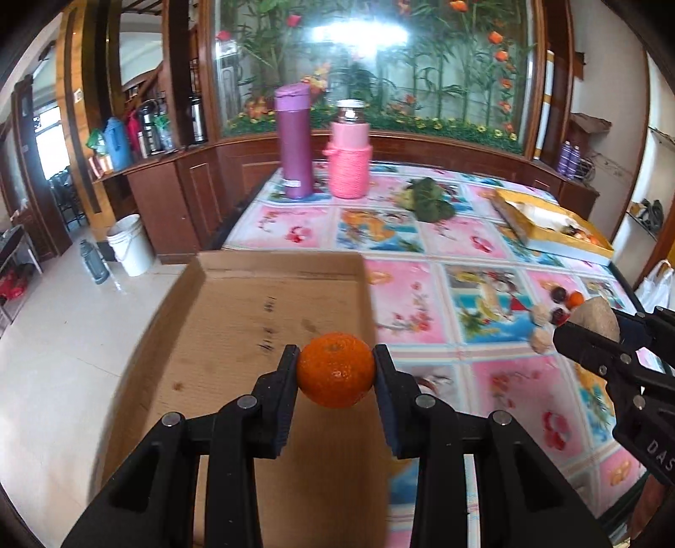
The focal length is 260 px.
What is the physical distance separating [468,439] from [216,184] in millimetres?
1581

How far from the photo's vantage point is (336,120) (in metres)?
0.388

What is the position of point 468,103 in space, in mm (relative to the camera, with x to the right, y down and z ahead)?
(723, -987, 1027)

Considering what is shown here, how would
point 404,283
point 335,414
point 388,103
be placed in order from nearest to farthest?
1. point 335,414
2. point 404,283
3. point 388,103

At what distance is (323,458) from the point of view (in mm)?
161

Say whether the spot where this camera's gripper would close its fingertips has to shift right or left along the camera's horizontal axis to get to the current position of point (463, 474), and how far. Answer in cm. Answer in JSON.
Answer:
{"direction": "right", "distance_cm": 3.2}

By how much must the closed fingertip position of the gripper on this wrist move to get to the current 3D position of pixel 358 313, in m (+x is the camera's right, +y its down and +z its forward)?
(0.023, -0.004, 0.139)

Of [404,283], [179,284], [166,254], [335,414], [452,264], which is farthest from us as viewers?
[166,254]

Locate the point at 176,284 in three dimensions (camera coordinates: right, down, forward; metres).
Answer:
(-0.176, 0.001, 0.248)

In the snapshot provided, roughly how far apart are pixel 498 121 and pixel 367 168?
1.274 metres

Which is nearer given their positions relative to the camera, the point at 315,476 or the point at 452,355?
the point at 315,476

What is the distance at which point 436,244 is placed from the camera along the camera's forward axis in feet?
1.200

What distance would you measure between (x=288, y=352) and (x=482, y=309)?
252 mm

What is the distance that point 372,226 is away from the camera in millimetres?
400

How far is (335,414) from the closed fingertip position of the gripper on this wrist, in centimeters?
9.0

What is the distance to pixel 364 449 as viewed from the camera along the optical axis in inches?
6.54

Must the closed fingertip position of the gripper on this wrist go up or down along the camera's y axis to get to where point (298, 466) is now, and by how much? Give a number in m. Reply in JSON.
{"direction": "down", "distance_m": 0.100}

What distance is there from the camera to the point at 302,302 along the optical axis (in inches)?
10.91

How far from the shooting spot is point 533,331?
0.794 ft

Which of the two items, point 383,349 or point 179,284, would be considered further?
point 179,284

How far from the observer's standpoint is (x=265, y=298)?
0.924 ft

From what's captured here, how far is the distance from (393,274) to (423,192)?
0.601 ft

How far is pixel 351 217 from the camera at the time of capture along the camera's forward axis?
1.390 ft

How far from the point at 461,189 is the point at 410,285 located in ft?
1.207

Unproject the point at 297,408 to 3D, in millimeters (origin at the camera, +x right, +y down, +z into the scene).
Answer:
(-32, 101, 191)

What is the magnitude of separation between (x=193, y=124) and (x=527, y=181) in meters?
2.018

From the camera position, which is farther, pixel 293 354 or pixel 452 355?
pixel 452 355
